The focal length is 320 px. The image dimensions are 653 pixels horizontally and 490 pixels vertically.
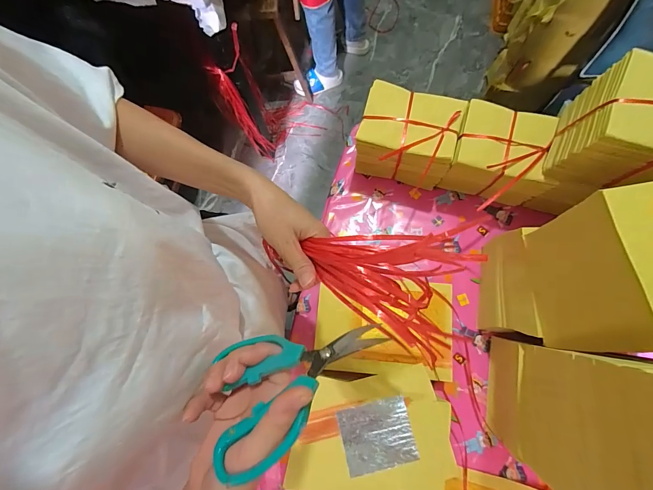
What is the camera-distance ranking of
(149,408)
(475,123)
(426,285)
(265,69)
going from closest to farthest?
(149,408) → (426,285) → (475,123) → (265,69)

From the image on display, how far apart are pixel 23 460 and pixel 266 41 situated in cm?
158.7

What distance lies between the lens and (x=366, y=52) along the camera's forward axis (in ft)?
5.159

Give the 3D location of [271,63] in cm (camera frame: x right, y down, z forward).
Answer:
(-25.1, -82.2, 146.7)

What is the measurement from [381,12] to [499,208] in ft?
4.756

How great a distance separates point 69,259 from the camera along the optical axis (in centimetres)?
18.0

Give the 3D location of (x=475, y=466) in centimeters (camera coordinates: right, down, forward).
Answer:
(24.9, 36.9, 54.2)

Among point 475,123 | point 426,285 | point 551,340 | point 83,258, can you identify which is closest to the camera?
point 83,258

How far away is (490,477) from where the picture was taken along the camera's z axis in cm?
54.2

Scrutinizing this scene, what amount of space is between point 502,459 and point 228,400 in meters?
0.514

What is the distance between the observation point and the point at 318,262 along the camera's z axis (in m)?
0.327

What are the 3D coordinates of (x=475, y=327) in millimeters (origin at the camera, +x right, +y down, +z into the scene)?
(274, 151, 596)

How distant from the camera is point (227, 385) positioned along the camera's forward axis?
0.263 metres

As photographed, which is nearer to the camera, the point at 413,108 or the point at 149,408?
the point at 149,408

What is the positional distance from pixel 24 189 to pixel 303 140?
1.425m

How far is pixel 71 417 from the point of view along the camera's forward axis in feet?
0.567

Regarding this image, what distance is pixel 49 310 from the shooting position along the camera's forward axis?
0.165 m

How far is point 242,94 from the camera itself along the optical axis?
3.554 feet

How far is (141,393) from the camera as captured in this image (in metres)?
0.208

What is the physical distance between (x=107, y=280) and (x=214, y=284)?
143mm

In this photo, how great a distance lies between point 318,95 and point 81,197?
4.949 ft

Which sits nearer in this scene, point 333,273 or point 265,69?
point 333,273

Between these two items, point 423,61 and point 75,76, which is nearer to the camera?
point 75,76
